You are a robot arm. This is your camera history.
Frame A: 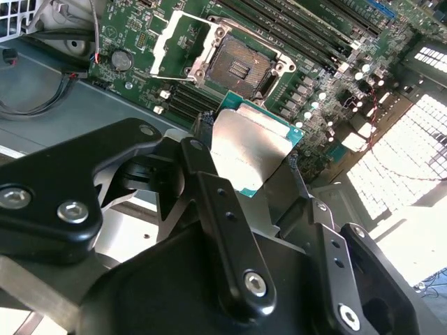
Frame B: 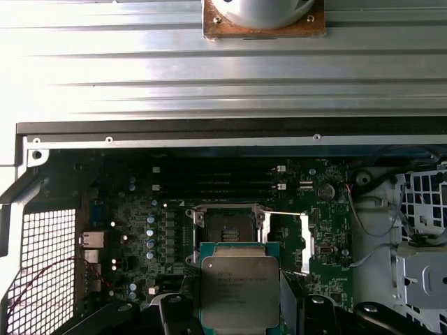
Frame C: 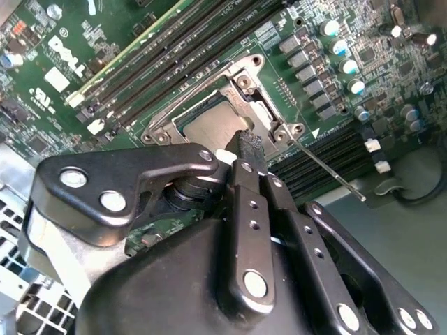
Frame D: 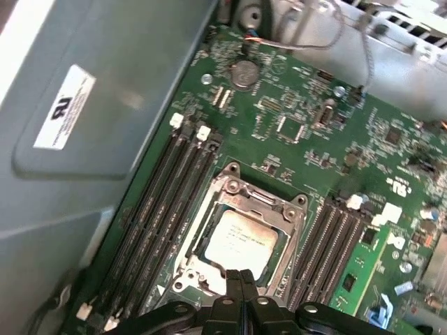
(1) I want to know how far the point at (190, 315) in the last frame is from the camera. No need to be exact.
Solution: 10cm, roughly.
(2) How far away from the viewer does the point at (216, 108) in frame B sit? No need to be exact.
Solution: About 35cm from the camera.
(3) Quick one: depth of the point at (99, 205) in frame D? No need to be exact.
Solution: Maybe 17cm.
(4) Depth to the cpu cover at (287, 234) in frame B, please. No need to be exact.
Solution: Its depth is about 32cm.
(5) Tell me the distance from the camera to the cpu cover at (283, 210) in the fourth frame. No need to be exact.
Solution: Close to 20cm.
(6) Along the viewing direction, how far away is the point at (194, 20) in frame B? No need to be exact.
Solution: Estimated at 36cm.
